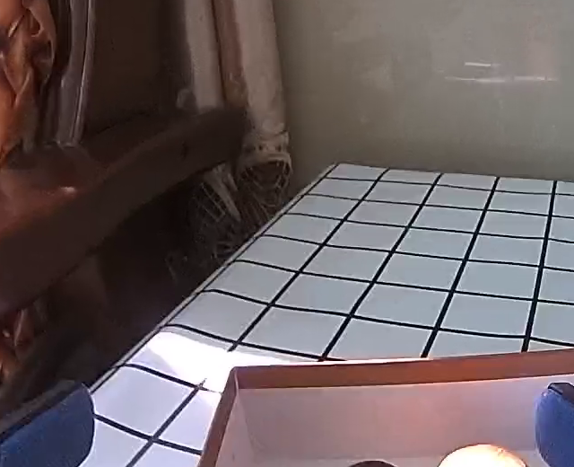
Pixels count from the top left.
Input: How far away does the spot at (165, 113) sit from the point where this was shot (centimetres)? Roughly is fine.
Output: 52 centimetres
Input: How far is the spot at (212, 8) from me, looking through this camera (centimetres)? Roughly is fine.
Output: 57 centimetres
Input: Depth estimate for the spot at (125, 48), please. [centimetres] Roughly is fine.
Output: 50 centimetres
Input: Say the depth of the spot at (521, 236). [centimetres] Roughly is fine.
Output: 43 centimetres
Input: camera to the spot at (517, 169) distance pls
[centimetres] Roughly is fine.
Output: 56 centimetres
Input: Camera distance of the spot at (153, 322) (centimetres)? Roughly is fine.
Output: 50 centimetres
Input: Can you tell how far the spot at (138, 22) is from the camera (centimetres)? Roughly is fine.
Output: 51 centimetres
